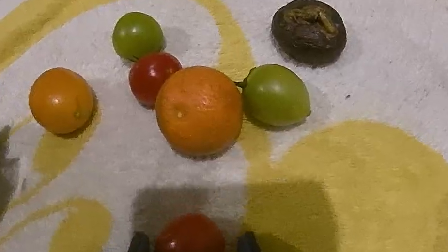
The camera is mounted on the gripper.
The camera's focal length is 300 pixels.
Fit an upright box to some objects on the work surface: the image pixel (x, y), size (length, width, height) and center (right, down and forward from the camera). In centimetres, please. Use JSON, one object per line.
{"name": "orange fruit", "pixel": [199, 111], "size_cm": [3.5, 3.3, 3.0], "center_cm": [-0.9, -0.4, 13.2]}
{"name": "green tomato", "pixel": [274, 95], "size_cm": [2.8, 2.4, 2.1], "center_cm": [2.4, -1.2, 13.5]}
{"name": "orange fruit", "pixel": [60, 100], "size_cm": [3.5, 3.3, 2.7], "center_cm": [-8.8, -1.4, 15.1]}

